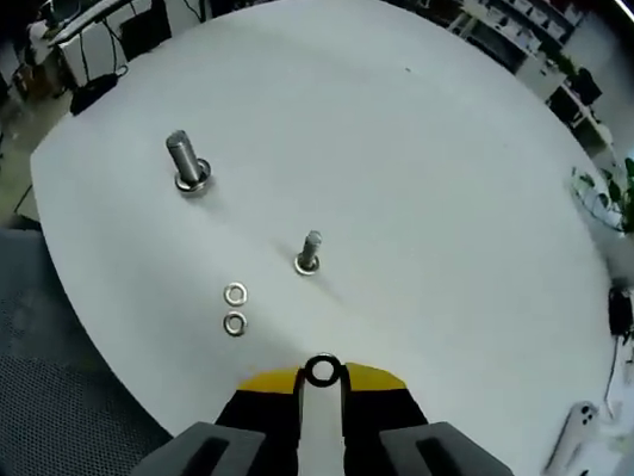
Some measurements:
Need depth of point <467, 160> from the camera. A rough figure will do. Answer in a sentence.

Its depth is about 0.29 meters.

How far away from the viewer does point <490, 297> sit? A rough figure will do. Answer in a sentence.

I'd estimate 0.22 meters.

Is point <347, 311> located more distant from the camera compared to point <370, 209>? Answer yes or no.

no

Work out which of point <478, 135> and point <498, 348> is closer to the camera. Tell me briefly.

Going with point <498, 348>.

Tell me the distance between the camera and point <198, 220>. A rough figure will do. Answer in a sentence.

Point <198, 220> sits about 0.21 meters away.

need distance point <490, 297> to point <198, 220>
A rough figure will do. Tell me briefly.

~0.30 meters

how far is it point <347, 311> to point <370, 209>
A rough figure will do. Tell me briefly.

0.10 meters or so.

